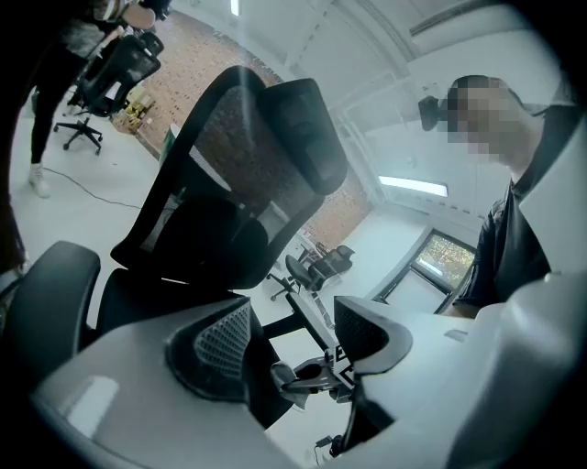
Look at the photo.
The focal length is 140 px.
Give me the range from the camera to point <404, 245>. No need to be exact. Answer in a sentence. The distance between the lens and point <404, 245> is 2.0 metres.
Give me the range from the camera to point <385, 264>. No need to be exact. Answer in a sentence. The distance between the lens and point <385, 264> is 2.1 metres.
Give me the range from the camera to point <303, 337>. No need to be exact. Answer in a sentence. The distance between the lens and point <303, 337> is 1.4 metres.
Give me the range from the camera to point <260, 202>. No need to be exact. Answer in a sentence. The distance between the lens and point <260, 202> is 0.4 metres.
Give me the range from the camera to point <374, 241>. No need to be exact. Answer in a sentence. The distance between the lens and point <374, 241> is 2.5 metres.
Give me the range from the camera to point <227, 169>. No need to be exact. Answer in a sentence. The distance between the lens and point <227, 169> is 0.3 metres.
Less than 0.04 metres between the lens and point <349, 340>? Write 1 for yes and 0 for no. 0
Not the pixel distance, the real one: how far is point <374, 241> from point <349, 340>? No need to be exact. Answer in a sentence. A string stretched from point <374, 241> to point <349, 340> would measure 2.9 metres.
